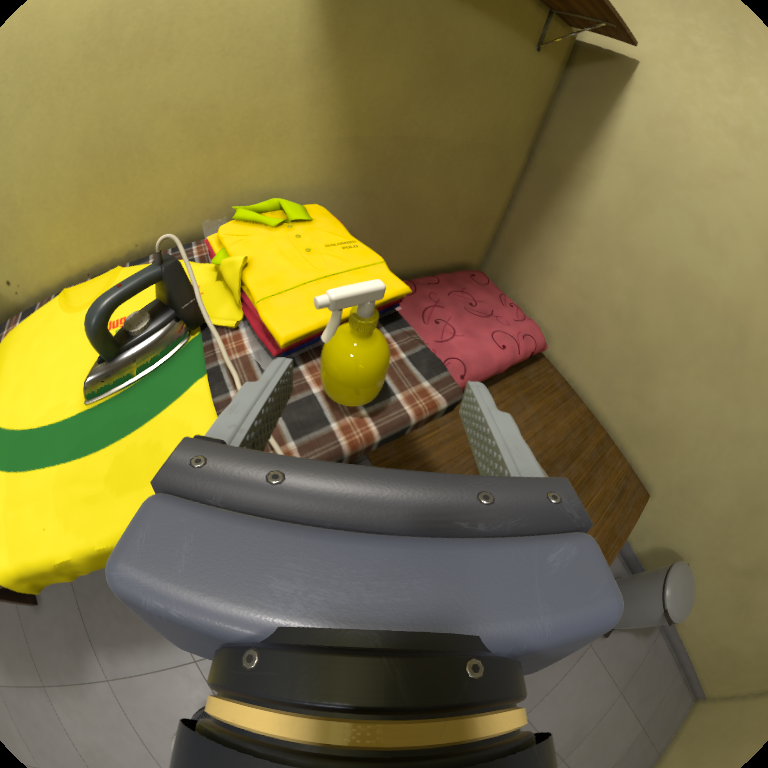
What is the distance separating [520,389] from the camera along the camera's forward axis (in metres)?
1.03

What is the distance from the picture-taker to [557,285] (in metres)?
1.03

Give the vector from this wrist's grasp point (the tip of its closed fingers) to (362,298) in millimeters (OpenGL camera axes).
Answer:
(-18, 83, -131)

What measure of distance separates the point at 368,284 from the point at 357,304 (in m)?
0.02

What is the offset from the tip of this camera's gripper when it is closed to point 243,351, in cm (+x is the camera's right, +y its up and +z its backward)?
(-20.5, 4.9, -27.0)

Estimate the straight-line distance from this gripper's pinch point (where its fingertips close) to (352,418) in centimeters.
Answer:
24.9

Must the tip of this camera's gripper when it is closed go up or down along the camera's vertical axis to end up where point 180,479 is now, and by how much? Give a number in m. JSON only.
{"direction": "down", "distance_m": 0.021}

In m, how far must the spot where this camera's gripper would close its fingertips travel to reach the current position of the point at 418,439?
0.70

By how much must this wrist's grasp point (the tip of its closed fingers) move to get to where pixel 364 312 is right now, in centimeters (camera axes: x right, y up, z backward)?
(-1.7, 7.4, -15.2)

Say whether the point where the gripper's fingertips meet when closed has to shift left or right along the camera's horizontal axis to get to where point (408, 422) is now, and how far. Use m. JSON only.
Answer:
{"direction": "right", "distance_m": 0.036}

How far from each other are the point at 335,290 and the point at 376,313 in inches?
2.44

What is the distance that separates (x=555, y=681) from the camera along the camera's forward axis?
2.221 feet

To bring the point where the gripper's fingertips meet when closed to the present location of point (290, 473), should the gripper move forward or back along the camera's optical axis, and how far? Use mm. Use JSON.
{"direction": "back", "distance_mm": 94}

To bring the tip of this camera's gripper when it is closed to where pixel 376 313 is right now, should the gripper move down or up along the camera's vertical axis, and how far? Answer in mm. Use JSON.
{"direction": "up", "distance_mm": 76}

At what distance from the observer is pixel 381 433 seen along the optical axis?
0.41m

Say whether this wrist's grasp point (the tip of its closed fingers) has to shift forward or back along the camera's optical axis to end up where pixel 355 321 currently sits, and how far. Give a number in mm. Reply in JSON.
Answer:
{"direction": "forward", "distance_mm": 157}

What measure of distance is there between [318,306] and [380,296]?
66mm

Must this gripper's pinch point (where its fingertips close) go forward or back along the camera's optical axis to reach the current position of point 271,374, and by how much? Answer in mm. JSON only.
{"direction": "back", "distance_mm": 26}

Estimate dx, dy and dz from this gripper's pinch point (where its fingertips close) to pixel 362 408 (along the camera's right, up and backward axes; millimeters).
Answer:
(-26, -31, -255)

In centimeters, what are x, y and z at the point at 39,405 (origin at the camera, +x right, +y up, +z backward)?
(-54.7, -3.4, -28.5)
